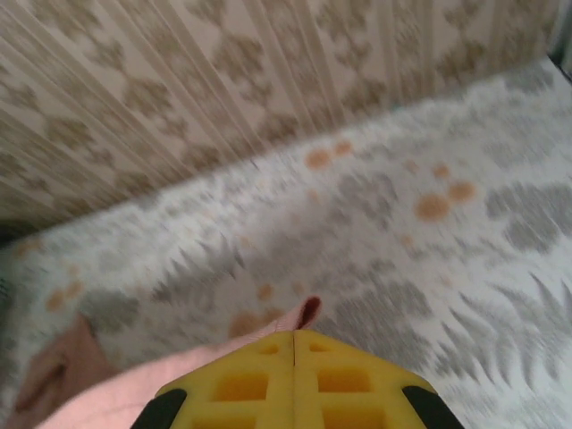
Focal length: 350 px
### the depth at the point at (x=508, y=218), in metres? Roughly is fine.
0.39 metres.

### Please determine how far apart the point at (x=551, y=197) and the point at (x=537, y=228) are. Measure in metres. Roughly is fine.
0.04 metres.

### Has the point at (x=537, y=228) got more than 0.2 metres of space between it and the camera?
Yes.

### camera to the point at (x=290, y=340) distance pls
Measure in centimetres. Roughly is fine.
8 centimetres.

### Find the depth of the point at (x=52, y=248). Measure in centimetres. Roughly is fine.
65 centimetres.

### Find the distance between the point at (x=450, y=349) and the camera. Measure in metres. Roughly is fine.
0.35 metres.

